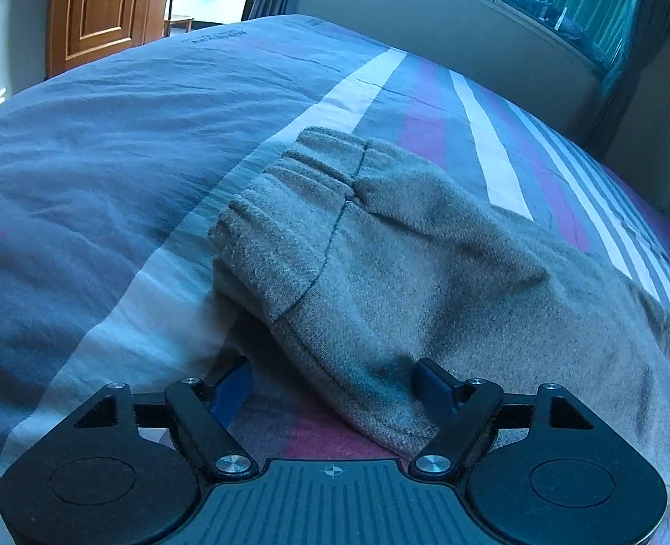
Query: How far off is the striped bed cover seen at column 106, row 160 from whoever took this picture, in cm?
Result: ~19.6 centimetres
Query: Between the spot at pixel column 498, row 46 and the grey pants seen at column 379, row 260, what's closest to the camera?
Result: the grey pants seen at column 379, row 260
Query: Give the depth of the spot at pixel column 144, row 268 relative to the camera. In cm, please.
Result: ~15.6 centimetres
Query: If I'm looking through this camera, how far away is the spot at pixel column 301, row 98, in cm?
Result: ~32.9 centimetres
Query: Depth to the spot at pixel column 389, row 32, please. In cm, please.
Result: ~141.0 centimetres
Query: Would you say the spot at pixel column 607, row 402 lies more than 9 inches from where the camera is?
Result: nope
